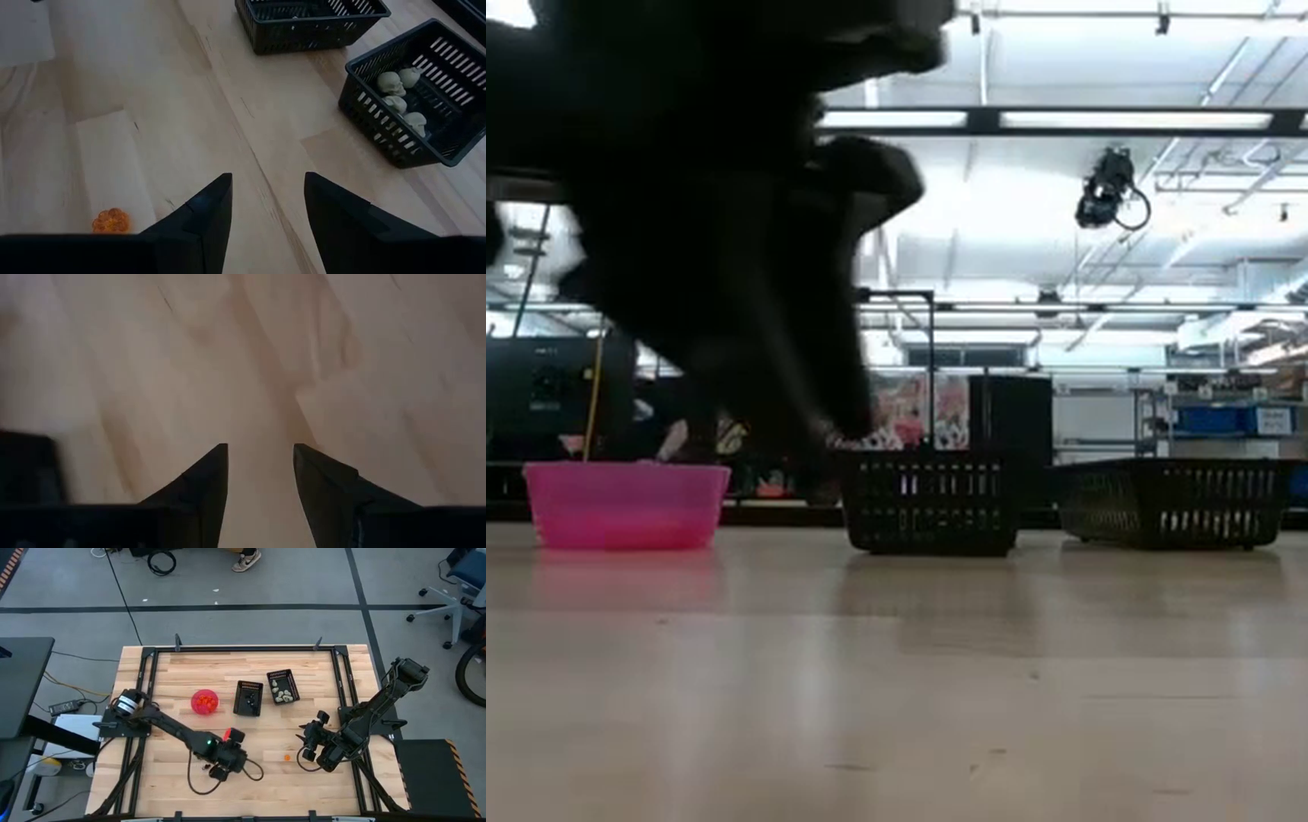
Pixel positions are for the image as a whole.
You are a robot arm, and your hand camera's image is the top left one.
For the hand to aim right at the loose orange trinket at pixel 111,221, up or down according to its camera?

down

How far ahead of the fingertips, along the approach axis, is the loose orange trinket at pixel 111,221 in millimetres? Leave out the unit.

45

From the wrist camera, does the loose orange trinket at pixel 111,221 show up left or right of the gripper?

left

